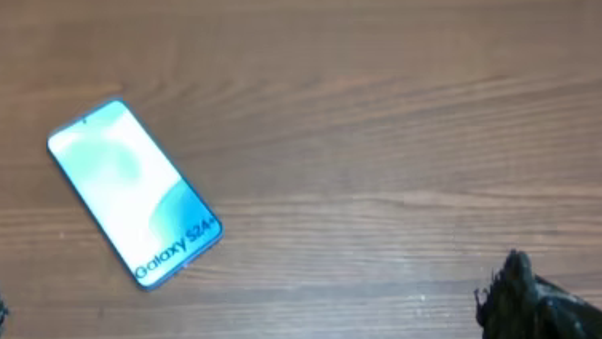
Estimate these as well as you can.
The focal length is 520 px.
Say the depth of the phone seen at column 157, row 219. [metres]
0.394 metres
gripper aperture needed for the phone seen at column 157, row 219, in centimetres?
7.2 centimetres
